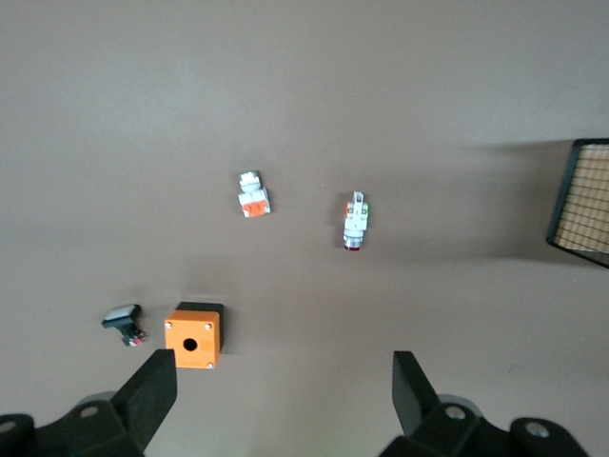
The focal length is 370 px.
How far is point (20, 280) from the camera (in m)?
0.578
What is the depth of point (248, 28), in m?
0.491
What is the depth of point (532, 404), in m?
0.632
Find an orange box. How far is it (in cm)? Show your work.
Position in the image: (193, 327)
Edge pixels: (194, 303), (194, 367)
Apparent size = 367 - 303 = 64 px
Real size ≈ 9.7 cm
Depth = focal length * real size / apparent size = 370 * 9.7 / 64 = 56.1 cm
